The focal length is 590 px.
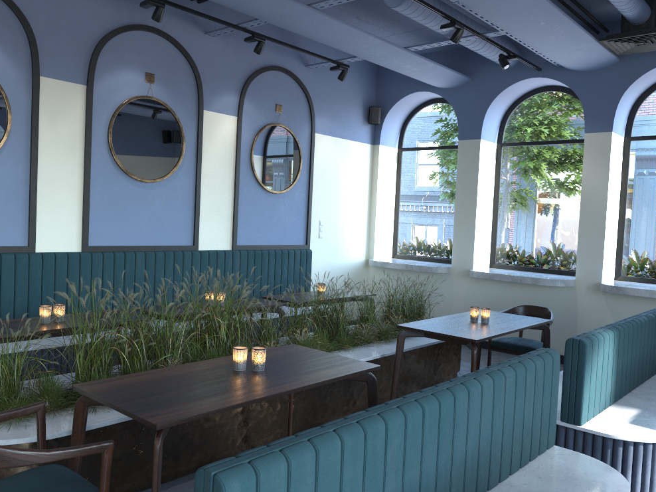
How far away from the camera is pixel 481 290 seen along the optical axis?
7567 millimetres

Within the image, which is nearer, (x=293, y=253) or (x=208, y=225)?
(x=208, y=225)

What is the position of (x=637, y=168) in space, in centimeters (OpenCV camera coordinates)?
(359, -90, 680)

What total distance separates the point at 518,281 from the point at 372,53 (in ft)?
10.2

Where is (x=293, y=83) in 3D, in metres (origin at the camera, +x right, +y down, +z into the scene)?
(-0.44, -2.04, 7.37)

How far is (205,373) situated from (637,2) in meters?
4.95

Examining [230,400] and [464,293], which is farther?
[464,293]

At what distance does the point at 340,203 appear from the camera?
8219 mm

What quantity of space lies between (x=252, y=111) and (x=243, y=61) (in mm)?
566

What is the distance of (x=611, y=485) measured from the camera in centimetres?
262

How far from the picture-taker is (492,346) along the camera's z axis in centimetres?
575

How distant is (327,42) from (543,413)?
4437mm

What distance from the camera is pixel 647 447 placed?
10.7 feet

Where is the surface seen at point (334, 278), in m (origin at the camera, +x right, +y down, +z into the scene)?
(0.10, 0.45, 8.24)

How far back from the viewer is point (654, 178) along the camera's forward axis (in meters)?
6.68

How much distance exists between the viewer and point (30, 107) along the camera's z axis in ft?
16.6

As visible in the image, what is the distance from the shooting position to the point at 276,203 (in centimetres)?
730

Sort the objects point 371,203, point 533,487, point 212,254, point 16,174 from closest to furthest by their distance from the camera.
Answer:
1. point 533,487
2. point 16,174
3. point 212,254
4. point 371,203

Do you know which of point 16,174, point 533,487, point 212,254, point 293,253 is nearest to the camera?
point 533,487

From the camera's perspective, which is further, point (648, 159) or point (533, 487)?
point (648, 159)

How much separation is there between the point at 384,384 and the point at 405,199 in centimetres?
443

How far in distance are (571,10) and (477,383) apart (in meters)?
4.97

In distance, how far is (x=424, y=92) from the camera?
8.20 m
